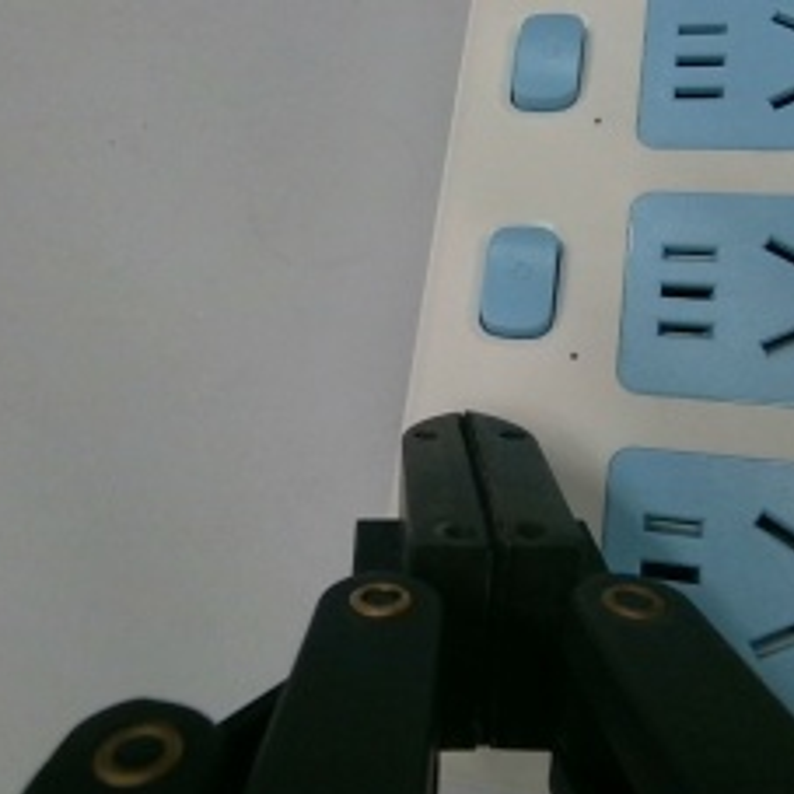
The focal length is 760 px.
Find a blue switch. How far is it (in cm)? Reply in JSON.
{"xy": [550, 36], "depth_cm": 13.2}
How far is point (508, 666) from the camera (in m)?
0.074
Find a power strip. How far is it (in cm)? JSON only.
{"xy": [666, 302], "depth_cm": 11.3}
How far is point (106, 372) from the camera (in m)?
0.166
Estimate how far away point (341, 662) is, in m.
0.061
